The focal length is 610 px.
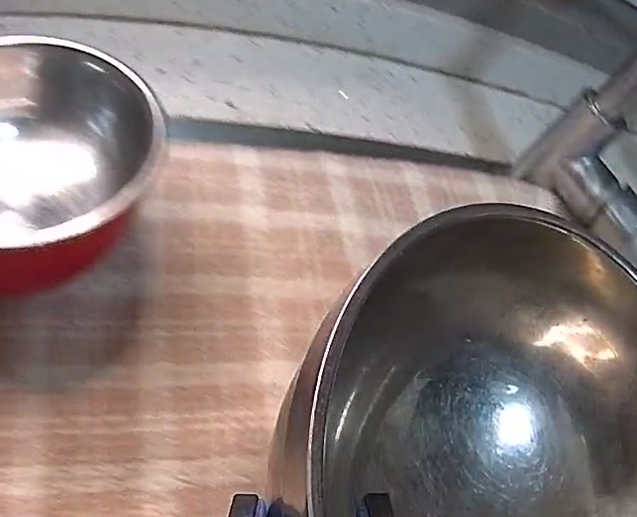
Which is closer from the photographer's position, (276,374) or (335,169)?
(276,374)

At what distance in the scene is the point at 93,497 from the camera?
0.609ft

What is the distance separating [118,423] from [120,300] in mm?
51

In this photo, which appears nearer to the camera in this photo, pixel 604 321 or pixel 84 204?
pixel 604 321

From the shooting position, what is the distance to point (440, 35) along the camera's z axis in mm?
442

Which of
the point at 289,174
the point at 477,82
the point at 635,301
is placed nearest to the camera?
the point at 635,301

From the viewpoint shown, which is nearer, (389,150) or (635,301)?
(635,301)

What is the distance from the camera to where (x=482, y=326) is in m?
0.17

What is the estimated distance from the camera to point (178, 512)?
195 millimetres

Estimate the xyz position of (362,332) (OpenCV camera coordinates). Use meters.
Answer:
(0.011, 0.018, 0.146)

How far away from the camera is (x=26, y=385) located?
0.20 metres

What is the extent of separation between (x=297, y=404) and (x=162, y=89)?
28.6 cm

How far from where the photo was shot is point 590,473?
16.8 cm

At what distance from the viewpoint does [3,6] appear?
1.091 feet

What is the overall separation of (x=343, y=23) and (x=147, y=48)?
13.9cm

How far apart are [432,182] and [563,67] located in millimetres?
246

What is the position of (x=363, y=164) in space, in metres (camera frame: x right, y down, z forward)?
(0.024, -0.052, 0.332)

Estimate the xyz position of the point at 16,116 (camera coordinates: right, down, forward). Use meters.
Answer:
(-0.124, -0.063, 0.227)

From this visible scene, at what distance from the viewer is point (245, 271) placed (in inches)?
10.26

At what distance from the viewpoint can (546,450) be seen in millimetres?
168

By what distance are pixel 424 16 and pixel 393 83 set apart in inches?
2.27

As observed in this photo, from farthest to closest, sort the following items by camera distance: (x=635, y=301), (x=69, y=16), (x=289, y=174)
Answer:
(x=69, y=16) > (x=289, y=174) > (x=635, y=301)

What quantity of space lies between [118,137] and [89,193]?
2.6 cm
